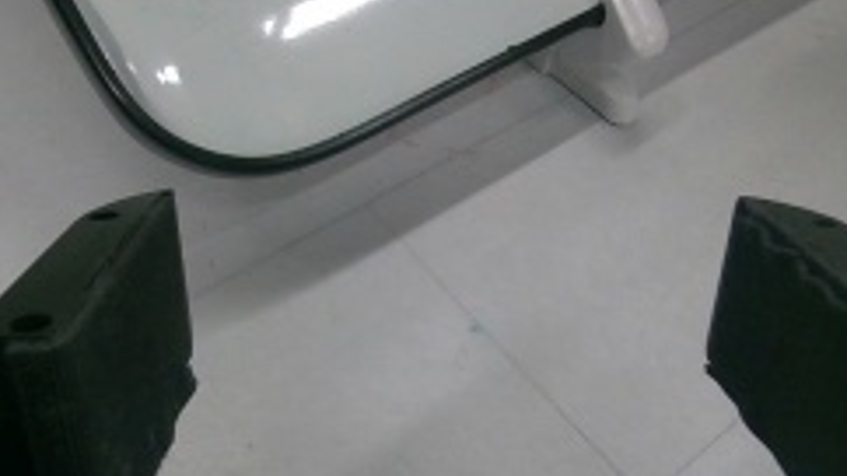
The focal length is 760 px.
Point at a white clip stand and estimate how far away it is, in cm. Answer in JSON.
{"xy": [593, 61], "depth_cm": 19.3}
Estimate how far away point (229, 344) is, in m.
0.161
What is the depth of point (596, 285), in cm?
17.5
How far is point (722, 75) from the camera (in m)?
0.217
